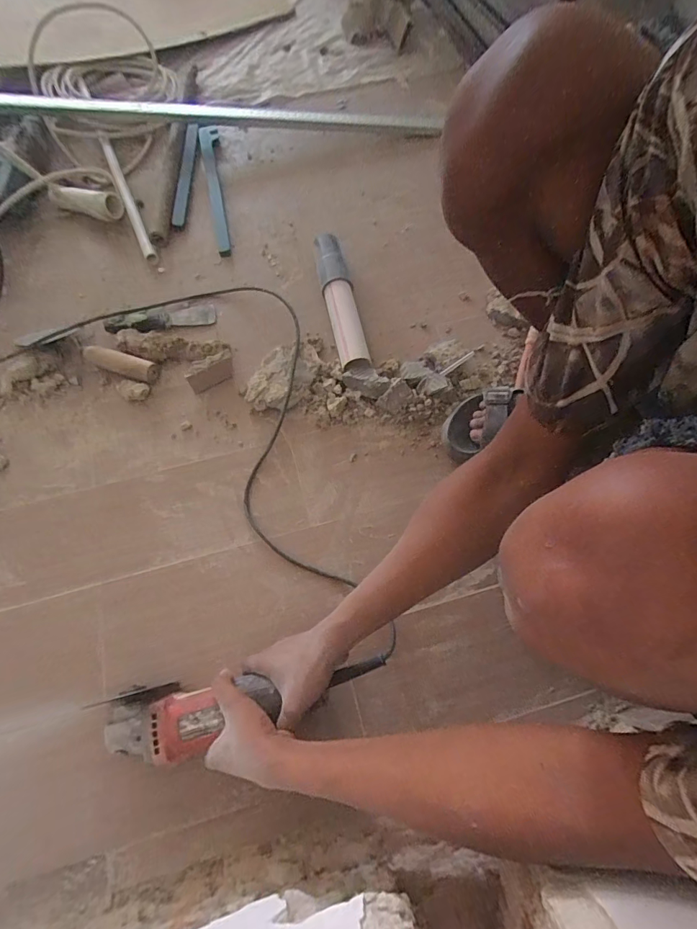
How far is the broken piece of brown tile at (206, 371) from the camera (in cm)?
67.7
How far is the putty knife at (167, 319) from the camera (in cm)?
72.8
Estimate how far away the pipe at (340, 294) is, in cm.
72.3
